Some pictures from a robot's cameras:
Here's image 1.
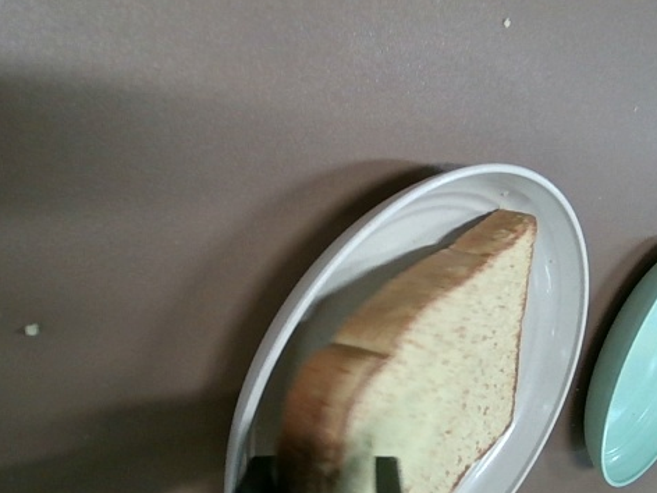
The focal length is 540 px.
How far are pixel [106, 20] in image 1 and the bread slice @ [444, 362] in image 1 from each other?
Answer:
14.0 cm
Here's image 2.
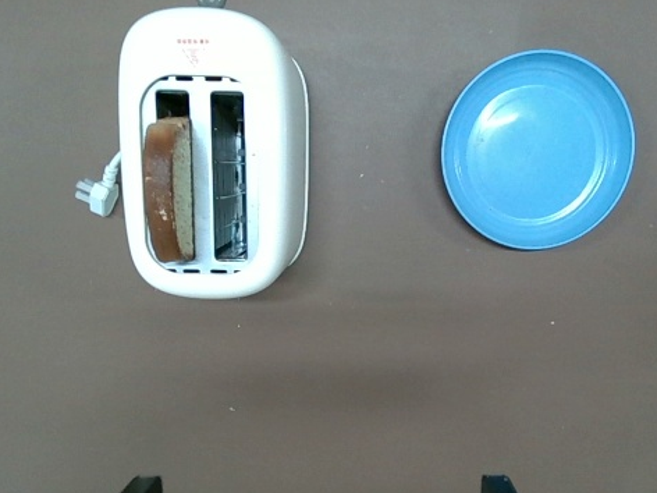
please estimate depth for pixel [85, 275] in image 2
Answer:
60.8 cm
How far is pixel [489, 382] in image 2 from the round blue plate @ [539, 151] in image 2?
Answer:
26.3 cm
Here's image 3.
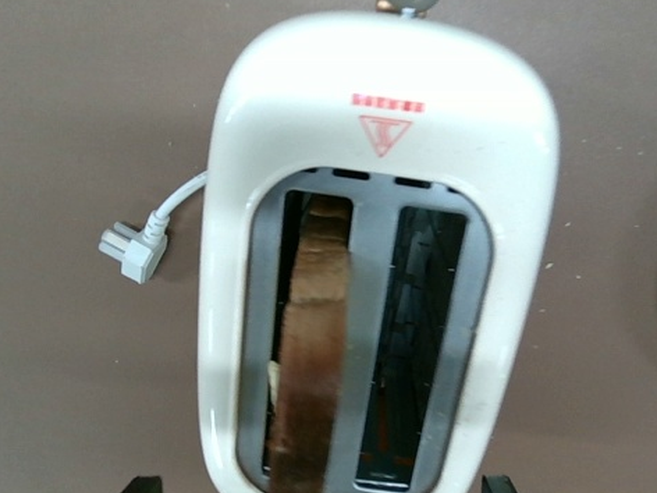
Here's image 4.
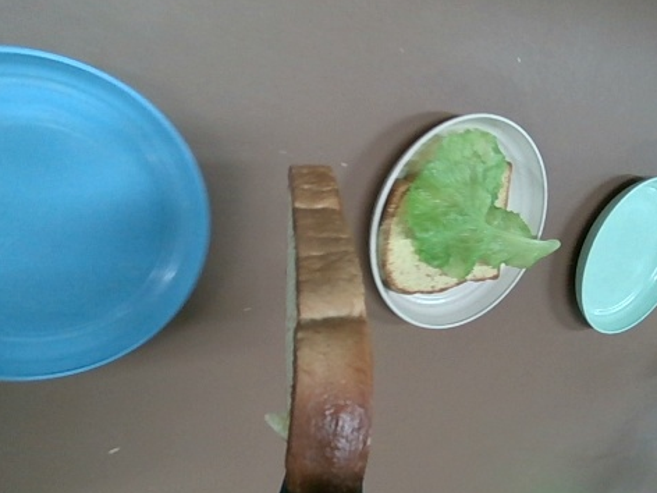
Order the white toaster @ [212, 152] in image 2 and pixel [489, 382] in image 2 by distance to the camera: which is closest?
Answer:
the white toaster @ [212, 152] in image 2
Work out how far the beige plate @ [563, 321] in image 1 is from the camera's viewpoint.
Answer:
27.4 cm
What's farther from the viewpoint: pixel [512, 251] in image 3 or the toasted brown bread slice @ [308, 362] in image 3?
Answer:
pixel [512, 251] in image 3
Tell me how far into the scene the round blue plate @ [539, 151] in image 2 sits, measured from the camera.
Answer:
56.0 cm
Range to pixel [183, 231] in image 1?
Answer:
15.9 cm
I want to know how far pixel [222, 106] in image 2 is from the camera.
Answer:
43.8 cm
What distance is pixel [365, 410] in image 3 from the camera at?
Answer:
22.1 cm
